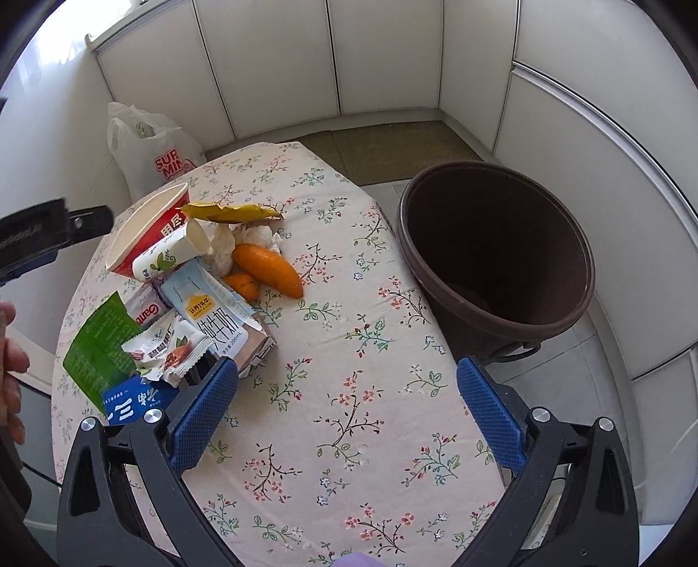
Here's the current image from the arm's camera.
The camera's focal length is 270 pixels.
A string stretched from the point at (394, 255) to the bin near (497, 244) would measure twenty-five centimetres.
Looking through the camera, the table near (349, 349) is about twenty-four centimetres away.
The distance from the camera to the point at (538, 393) comes out to forty-two centimetres.
Weighing the point at (394, 255) against the bin near (497, 244) for camera distance, the nearer is the point at (394, 255).
